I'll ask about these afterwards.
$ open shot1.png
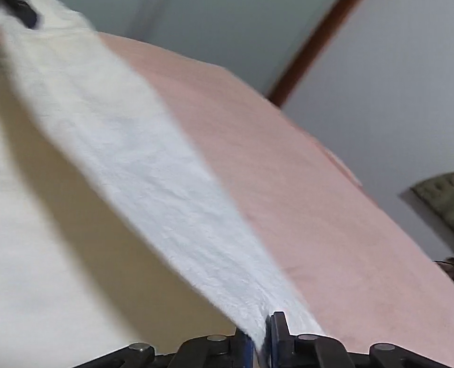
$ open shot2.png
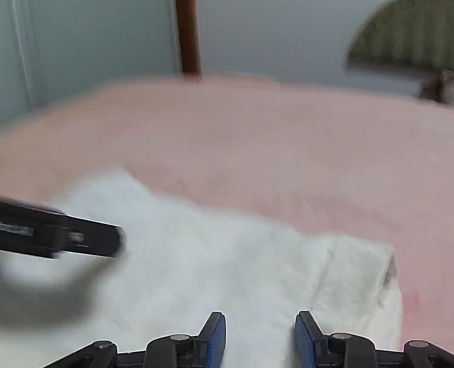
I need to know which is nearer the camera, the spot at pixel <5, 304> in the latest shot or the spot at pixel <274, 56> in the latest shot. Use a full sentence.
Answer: For the spot at pixel <5, 304> in the latest shot versus the spot at pixel <274, 56> in the latest shot, closer to the camera is the spot at pixel <5, 304> in the latest shot.
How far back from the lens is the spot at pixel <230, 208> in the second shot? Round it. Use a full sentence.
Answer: The spot at pixel <230, 208> in the second shot sits 0.3 m from the camera.
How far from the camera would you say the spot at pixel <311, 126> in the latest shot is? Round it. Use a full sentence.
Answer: From where the picture was taken, the spot at pixel <311, 126> in the latest shot is about 0.5 m away.
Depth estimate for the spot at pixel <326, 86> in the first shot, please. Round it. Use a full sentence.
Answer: Looking through the camera, the spot at pixel <326, 86> in the first shot is about 1.6 m away.
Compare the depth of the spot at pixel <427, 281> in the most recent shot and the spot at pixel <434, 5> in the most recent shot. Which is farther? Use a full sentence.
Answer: Out of the spot at pixel <427, 281> in the most recent shot and the spot at pixel <434, 5> in the most recent shot, the one further from the camera is the spot at pixel <434, 5> in the most recent shot.
